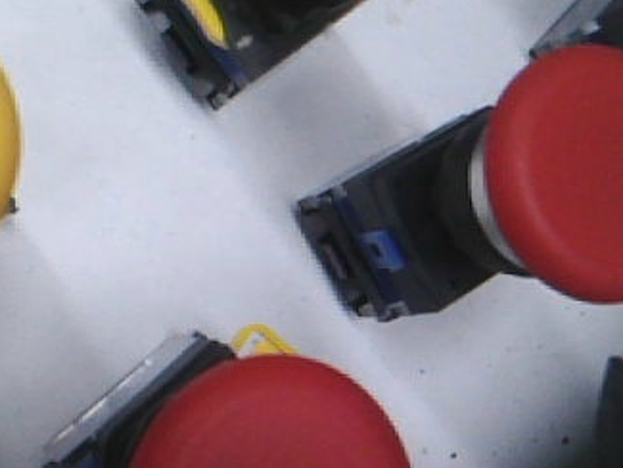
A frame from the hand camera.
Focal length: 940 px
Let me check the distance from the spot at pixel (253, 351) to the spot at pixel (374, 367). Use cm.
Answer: 2.9 cm
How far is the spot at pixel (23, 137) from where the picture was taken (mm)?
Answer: 184 mm
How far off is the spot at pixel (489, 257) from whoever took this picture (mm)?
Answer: 157 mm
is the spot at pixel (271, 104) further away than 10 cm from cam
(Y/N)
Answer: Y
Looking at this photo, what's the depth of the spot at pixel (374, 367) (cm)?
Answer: 20.6 cm
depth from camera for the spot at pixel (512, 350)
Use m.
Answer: 0.219 m
